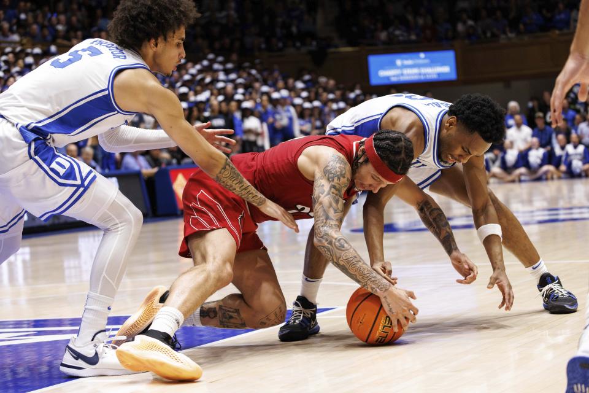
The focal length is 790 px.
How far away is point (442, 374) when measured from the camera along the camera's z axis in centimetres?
338

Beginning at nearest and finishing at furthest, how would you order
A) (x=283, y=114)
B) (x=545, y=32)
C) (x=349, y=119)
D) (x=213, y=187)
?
(x=213, y=187), (x=349, y=119), (x=283, y=114), (x=545, y=32)

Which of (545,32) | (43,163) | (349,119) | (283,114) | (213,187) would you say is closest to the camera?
(43,163)

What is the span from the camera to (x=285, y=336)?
4512 millimetres

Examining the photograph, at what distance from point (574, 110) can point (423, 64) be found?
6.64 meters

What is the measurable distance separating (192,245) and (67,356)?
86 centimetres

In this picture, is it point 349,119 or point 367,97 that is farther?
point 367,97

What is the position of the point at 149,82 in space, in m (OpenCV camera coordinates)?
(-0.69, -0.54, 3.76)

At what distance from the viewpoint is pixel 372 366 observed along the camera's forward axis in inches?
143

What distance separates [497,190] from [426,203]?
1348 centimetres

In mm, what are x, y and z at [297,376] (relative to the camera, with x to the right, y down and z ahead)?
(12, 803, 3539)

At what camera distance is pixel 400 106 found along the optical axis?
491 centimetres

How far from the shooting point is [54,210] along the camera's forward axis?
12.7 ft

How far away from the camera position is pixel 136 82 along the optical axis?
377cm

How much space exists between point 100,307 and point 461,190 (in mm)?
2587

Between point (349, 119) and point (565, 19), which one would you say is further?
point (565, 19)

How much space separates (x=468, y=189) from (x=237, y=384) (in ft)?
7.15

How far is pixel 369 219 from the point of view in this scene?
4574 millimetres

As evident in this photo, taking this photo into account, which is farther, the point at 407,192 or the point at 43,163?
the point at 407,192

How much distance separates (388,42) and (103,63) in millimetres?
25535

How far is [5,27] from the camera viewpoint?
1869 cm

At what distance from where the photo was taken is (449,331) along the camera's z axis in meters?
4.34

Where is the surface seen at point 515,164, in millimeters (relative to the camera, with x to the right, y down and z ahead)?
(5839, -853, 21016)
